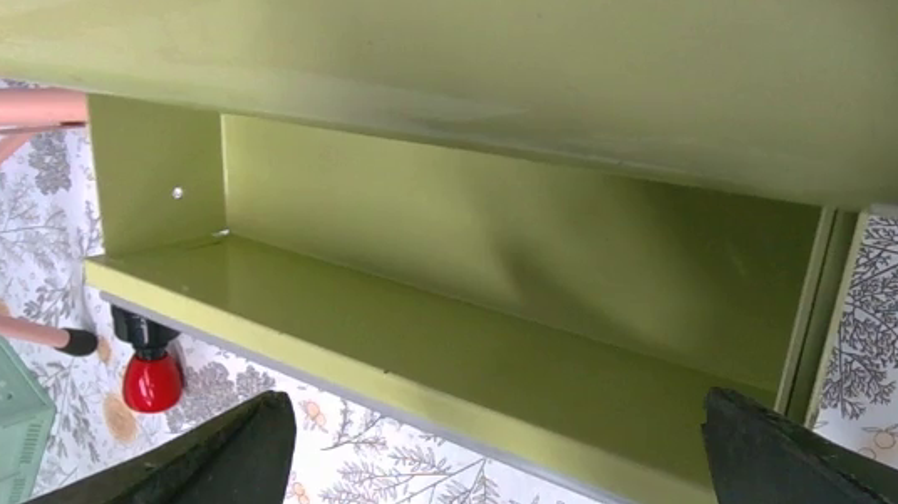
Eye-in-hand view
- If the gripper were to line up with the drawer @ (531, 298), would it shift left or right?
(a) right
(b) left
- a
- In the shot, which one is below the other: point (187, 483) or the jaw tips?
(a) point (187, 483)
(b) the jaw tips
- a
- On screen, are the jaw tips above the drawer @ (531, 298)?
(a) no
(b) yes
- a
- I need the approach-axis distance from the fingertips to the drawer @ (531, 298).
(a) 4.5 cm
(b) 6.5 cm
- b
